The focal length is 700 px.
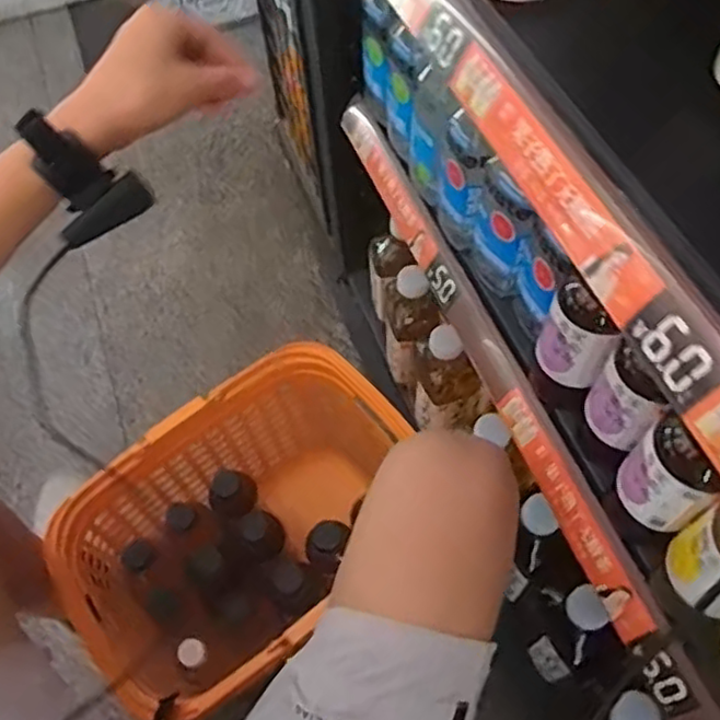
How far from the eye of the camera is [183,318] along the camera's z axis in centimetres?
124.5

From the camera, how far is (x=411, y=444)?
58.6cm

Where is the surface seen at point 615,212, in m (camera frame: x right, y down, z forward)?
(0.145, -0.084, 0.404)

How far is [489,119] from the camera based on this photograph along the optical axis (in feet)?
1.552

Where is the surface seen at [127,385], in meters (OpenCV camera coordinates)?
(-0.393, 0.043, 1.160)

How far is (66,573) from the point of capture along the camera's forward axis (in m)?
0.797

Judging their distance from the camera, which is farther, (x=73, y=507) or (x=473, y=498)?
(x=73, y=507)

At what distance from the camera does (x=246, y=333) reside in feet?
4.036

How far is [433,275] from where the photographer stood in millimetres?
735

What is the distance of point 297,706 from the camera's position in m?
0.511

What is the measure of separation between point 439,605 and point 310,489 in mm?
502

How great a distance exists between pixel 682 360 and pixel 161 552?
693 mm

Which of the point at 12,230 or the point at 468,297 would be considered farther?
the point at 468,297

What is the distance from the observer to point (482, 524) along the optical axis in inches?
21.87

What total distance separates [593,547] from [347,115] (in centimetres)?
56.9

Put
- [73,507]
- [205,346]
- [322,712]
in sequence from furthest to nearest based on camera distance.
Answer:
[205,346] → [73,507] → [322,712]

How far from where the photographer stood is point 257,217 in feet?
4.773

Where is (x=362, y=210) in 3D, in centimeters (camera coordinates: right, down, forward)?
(0.4, -23.5, 109.6)

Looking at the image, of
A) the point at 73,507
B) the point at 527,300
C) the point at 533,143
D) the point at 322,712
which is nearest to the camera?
the point at 533,143

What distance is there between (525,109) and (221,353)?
845 millimetres

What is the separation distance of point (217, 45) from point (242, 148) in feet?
3.156

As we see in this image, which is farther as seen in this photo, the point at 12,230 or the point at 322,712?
the point at 322,712

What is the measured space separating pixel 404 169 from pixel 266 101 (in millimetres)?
820
